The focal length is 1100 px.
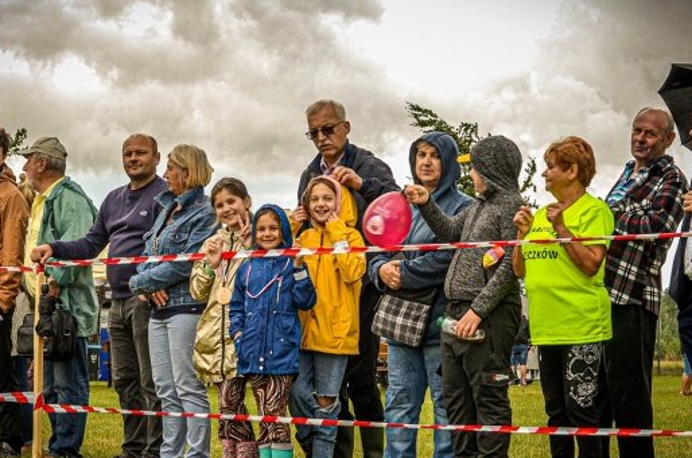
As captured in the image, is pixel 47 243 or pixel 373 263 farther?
pixel 47 243

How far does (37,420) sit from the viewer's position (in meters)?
7.87

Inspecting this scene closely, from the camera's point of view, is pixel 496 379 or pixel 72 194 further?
pixel 72 194

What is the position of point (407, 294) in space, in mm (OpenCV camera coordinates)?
(393, 419, 7091)

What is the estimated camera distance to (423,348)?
709 cm

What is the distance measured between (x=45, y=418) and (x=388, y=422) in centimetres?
437

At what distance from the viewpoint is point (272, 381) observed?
703cm

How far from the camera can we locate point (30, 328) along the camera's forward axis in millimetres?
8551

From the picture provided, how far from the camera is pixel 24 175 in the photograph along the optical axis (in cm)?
969

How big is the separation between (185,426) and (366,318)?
1509 mm

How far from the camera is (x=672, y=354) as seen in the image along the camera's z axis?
77.2 metres

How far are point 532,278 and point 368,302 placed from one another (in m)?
1.98

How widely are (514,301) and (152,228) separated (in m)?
2.92

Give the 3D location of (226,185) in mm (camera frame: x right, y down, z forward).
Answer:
(-824, -302, 7634)

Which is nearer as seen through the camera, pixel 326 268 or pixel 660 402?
pixel 326 268

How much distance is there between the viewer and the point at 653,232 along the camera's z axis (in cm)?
676

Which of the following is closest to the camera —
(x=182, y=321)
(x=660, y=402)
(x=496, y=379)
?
(x=496, y=379)

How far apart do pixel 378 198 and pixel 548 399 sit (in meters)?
1.78

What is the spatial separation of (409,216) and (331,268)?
64cm

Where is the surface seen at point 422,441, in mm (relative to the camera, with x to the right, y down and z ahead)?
(718, 2002, 10389)

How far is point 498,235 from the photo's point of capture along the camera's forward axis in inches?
260

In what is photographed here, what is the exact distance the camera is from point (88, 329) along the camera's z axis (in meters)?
8.44

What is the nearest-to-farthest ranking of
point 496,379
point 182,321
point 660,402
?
1. point 496,379
2. point 182,321
3. point 660,402
